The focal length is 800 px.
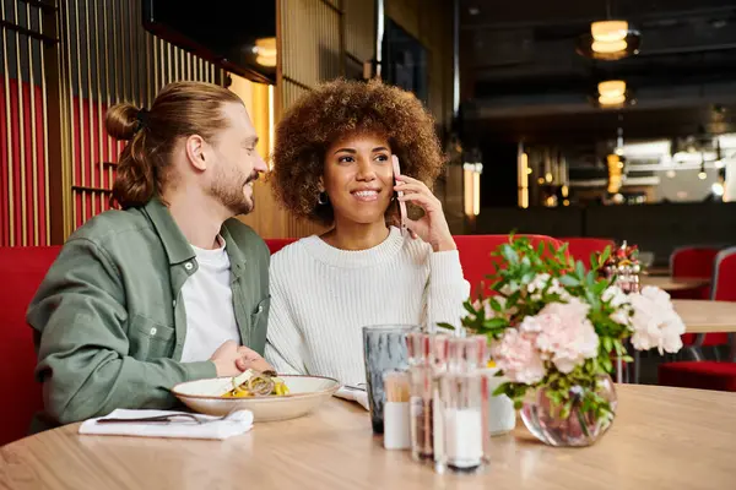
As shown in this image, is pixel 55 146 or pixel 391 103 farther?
pixel 55 146

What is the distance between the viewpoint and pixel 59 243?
12.2 ft

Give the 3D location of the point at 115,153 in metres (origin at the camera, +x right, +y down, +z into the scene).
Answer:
(-1.47, -0.53, 4.65)

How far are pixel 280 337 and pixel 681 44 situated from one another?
1084 cm

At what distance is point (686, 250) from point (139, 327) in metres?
5.89

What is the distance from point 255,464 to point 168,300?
720 millimetres

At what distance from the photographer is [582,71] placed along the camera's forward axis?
465 inches

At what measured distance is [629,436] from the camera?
1.13m

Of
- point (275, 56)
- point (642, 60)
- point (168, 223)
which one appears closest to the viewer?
point (168, 223)

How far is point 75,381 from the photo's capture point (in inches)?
53.2

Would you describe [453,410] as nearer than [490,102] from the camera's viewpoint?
Yes

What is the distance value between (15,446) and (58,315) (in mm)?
343

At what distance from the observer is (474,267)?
2328 millimetres

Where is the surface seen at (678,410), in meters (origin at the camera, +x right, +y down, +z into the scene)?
(0.51, 0.27, 1.30)

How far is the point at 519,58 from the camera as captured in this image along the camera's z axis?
38.5ft

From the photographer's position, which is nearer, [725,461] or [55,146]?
[725,461]

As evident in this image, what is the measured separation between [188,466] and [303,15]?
5225 mm

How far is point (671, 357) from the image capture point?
6129 millimetres

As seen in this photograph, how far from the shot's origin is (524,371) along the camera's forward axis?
983mm

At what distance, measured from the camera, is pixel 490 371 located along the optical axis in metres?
1.10

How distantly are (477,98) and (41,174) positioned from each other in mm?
8875

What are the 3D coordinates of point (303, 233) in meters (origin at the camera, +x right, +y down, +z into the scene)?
(-0.48, -0.09, 5.98)

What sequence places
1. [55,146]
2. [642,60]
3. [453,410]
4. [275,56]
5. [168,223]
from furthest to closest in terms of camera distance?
1. [642,60]
2. [275,56]
3. [55,146]
4. [168,223]
5. [453,410]
